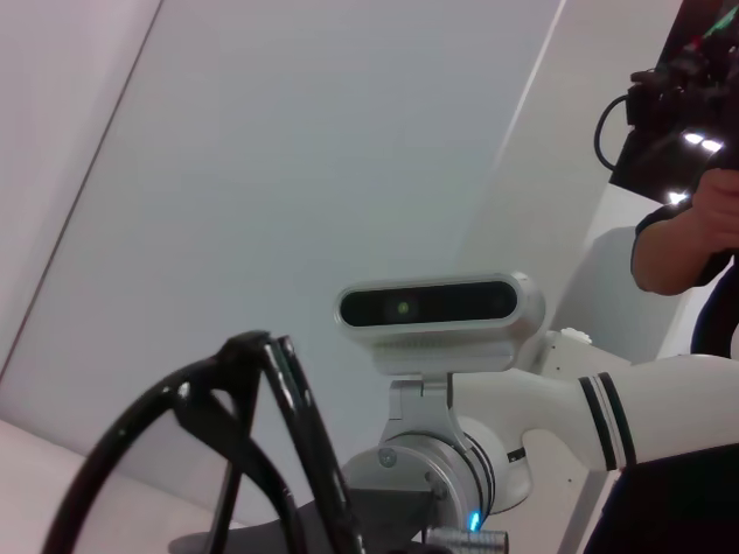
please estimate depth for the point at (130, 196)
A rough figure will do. 75 centimeters.
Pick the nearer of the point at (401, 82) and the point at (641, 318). The point at (401, 82).
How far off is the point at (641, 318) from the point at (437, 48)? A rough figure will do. 192 centimeters.
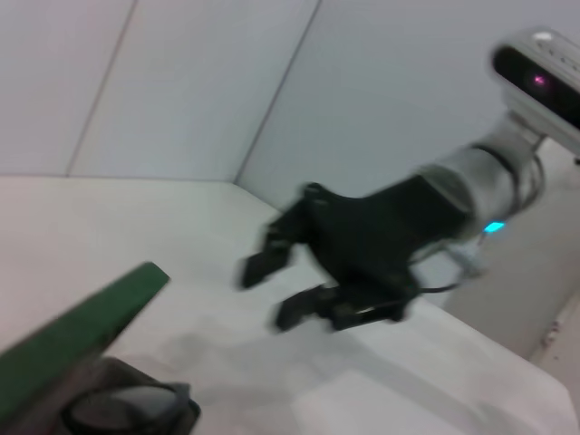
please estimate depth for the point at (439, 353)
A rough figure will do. 64 centimeters.
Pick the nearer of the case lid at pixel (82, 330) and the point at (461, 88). The case lid at pixel (82, 330).
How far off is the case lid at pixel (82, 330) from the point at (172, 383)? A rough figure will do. 12 centimeters.
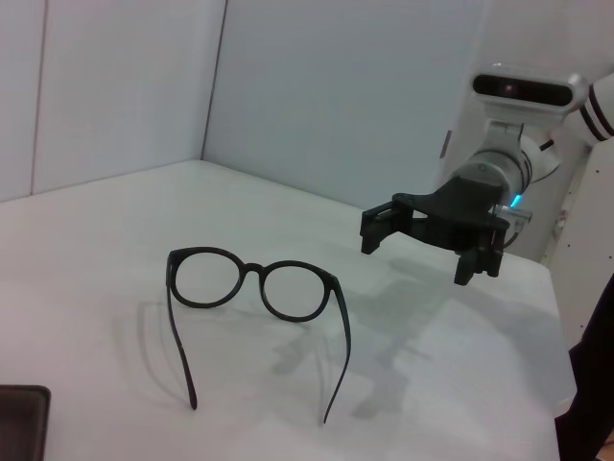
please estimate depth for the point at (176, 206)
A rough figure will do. 74 centimeters.
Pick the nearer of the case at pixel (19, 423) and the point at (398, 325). The case at pixel (19, 423).
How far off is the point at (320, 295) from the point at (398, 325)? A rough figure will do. 8 centimeters.
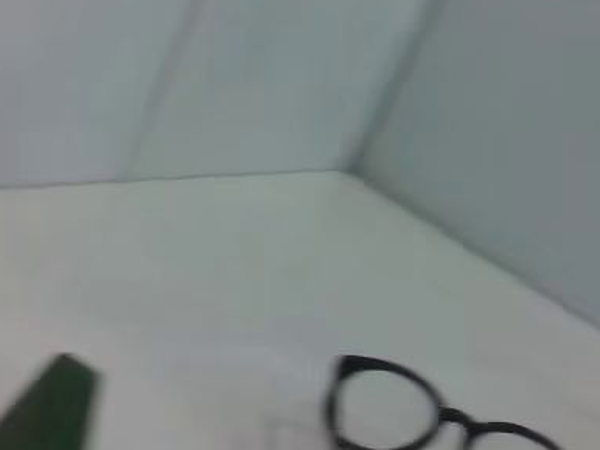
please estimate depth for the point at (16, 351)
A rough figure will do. 45 centimeters.
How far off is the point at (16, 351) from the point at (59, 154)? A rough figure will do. 20 centimeters.
